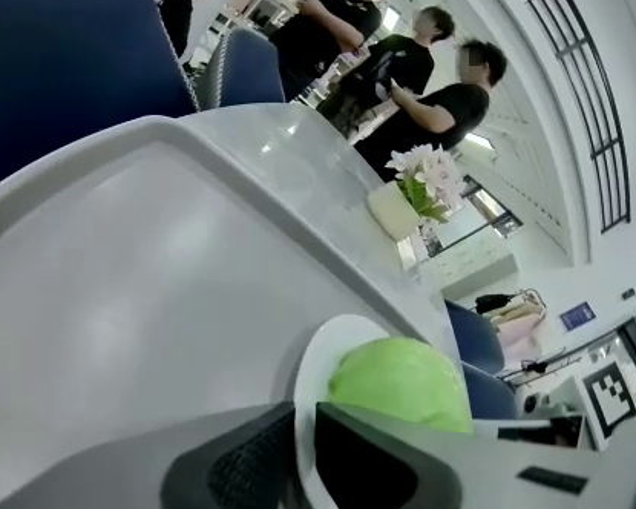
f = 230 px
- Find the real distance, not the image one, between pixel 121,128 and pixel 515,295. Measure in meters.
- 3.804 m.
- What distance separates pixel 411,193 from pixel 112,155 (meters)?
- 0.470 m.
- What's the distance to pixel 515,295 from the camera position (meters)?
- 2.614 m.
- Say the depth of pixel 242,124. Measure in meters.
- 0.311 m.
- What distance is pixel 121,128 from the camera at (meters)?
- 0.108 m.
